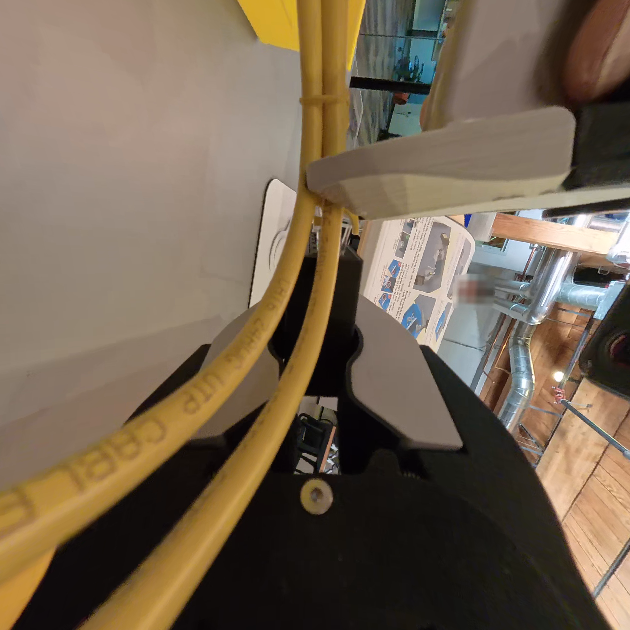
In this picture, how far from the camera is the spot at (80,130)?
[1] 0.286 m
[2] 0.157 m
[2]
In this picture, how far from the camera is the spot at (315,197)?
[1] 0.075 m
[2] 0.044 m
[1]
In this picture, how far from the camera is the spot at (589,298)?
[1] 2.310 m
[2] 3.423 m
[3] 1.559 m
[1]
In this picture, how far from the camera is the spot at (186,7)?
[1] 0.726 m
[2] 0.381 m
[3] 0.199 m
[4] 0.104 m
[3]
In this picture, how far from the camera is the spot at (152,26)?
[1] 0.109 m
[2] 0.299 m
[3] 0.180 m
[3]
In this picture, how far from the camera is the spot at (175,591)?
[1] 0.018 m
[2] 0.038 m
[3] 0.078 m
[2]
